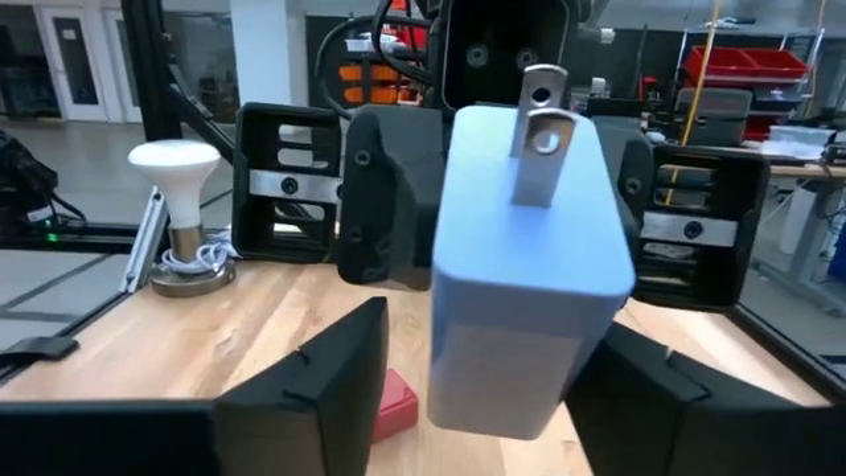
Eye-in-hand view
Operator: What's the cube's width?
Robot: To fit around the cube, the fingers should spread 30 mm.
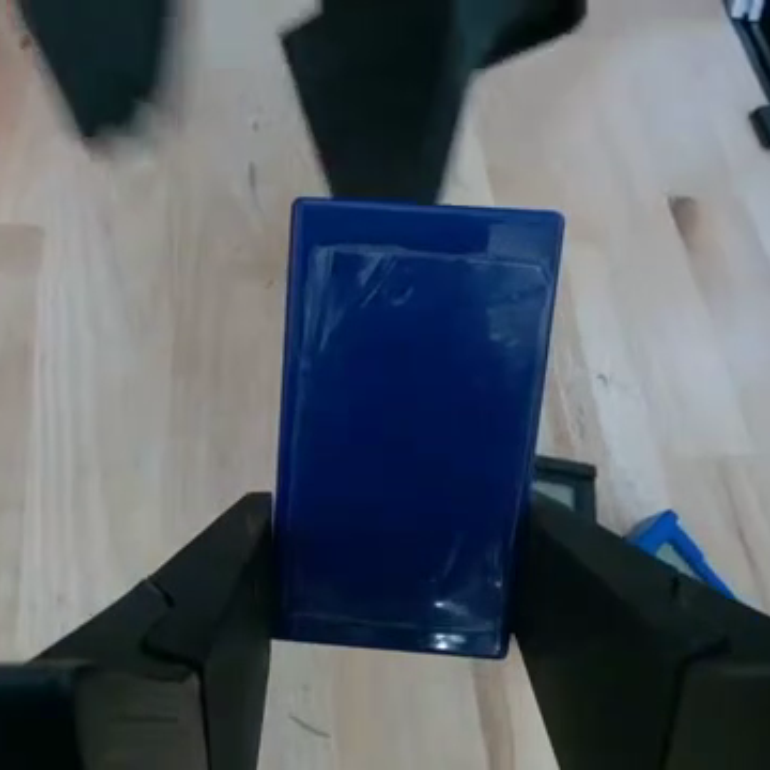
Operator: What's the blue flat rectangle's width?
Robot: To fit around the blue flat rectangle, the fingers should spread 32 mm.
